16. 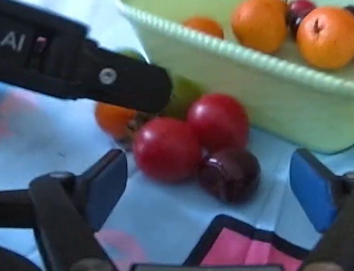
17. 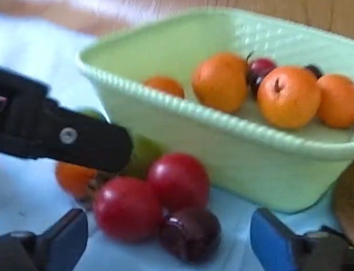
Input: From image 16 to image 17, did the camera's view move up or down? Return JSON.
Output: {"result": "up"}
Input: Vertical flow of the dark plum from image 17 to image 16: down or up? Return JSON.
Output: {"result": "up"}
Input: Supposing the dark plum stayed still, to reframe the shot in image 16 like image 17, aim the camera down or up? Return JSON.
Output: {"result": "up"}
